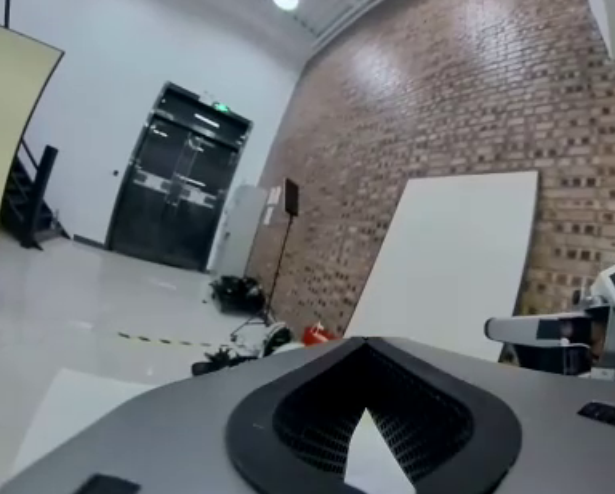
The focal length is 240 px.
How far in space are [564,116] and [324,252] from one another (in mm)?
2189

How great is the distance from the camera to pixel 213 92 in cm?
433.6

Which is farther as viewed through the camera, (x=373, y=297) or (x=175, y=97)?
(x=175, y=97)

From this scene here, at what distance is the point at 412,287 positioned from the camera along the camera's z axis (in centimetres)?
122.1

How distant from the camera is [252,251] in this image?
427.9 cm

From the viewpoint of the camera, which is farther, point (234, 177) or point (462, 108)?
point (234, 177)

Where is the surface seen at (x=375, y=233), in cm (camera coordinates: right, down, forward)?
(53.5, -10.4, 185.5)

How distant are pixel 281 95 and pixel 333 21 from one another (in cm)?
214.0

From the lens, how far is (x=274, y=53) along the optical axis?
465.6 cm

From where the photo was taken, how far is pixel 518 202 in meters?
0.88

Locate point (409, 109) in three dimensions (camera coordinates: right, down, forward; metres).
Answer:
(0.863, -1.213, 1.790)

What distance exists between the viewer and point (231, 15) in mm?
3975

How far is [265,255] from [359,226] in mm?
2041

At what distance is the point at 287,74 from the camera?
16.162 ft

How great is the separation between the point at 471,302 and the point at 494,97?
1.37 meters

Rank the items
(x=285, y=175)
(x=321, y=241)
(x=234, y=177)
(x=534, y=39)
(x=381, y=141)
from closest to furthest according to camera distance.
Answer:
(x=534, y=39), (x=381, y=141), (x=321, y=241), (x=285, y=175), (x=234, y=177)

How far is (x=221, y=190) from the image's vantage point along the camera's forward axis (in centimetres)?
488.2

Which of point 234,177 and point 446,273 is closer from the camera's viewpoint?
point 446,273

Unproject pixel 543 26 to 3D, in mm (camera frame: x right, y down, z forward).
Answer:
(1574, -1542, 750)

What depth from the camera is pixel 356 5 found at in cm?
323.9

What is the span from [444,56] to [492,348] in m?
2.30

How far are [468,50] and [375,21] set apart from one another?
2.43 m

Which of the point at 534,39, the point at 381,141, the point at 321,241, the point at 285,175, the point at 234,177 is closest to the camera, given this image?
the point at 534,39
